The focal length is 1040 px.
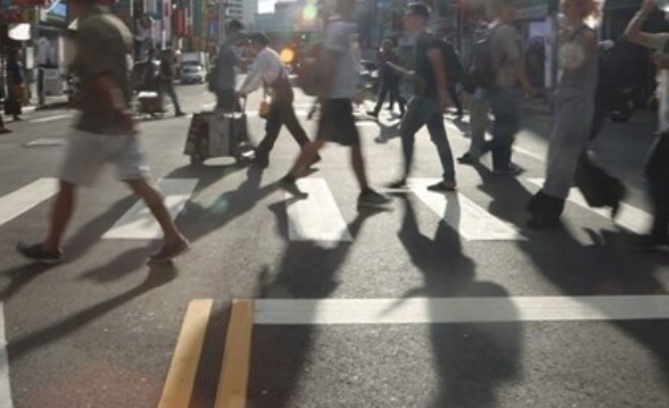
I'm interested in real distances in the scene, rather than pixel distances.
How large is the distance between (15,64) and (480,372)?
22887 millimetres

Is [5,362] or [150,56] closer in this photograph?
[5,362]

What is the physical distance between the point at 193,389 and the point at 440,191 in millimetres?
6481

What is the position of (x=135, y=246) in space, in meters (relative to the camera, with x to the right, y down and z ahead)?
(-1.41, 0.31, 7.34)

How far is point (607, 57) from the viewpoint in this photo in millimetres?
16911

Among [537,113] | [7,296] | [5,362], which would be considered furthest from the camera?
[537,113]

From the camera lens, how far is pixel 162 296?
19.2 feet

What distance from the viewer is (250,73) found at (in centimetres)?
1211

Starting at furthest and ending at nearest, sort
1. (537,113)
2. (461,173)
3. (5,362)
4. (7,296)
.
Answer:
(537,113) → (461,173) → (7,296) → (5,362)

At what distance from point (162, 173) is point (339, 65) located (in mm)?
3403

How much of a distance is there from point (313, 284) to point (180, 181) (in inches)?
209

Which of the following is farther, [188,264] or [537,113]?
[537,113]

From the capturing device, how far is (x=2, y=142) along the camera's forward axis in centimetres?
1693

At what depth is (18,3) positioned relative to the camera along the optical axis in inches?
1578

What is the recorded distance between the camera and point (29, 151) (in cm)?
1499

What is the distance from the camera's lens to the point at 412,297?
591 cm

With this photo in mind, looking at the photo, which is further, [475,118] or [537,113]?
[537,113]

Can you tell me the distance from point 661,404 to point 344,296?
6.88 ft

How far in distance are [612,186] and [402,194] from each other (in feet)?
8.29

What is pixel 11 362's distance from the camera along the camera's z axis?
4558 millimetres

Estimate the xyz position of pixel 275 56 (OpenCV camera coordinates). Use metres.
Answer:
(-0.69, -1.74, 12.22)

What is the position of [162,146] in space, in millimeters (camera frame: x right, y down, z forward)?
(-2643, -880, 15857)

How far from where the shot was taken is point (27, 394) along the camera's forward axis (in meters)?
4.15
